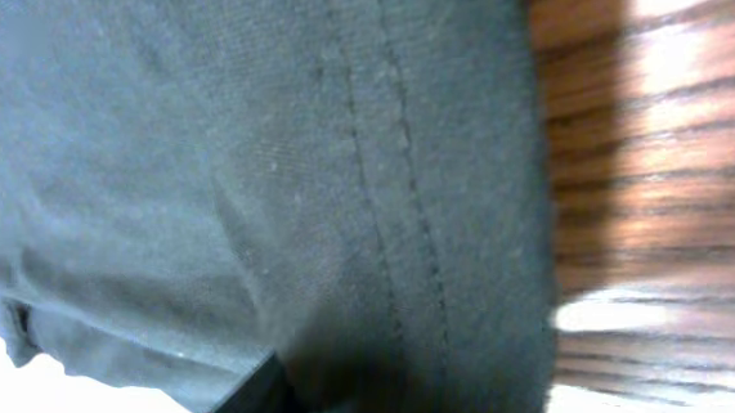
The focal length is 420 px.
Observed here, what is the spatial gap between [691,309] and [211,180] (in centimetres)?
9.6

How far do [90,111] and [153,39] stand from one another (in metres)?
0.042

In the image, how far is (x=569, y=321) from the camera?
73 millimetres

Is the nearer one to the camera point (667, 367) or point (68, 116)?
point (667, 367)

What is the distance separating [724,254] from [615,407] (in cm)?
3.9

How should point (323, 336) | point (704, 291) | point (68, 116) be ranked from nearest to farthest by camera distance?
point (704, 291), point (323, 336), point (68, 116)

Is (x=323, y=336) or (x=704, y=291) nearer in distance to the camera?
(x=704, y=291)

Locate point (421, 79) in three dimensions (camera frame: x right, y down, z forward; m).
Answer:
(0.008, -0.019, 0.061)

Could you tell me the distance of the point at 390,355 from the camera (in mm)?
79

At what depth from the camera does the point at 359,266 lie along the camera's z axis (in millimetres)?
78

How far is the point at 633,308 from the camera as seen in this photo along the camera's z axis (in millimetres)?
65

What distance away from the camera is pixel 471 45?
5.7cm

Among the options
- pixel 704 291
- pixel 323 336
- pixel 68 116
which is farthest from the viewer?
pixel 68 116

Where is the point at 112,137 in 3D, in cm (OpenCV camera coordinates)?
(-7.0, -1.9, 11.4)

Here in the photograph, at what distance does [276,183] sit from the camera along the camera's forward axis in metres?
0.083

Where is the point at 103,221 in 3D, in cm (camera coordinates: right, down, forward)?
(-8.8, 0.5, 14.0)

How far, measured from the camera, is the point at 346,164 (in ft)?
0.238

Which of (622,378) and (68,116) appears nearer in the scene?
(622,378)

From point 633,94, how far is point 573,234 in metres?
0.023

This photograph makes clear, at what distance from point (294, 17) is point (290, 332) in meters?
0.061

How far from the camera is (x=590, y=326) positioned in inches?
2.82

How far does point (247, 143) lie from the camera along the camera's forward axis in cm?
8.3

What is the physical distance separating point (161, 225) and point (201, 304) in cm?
2.8
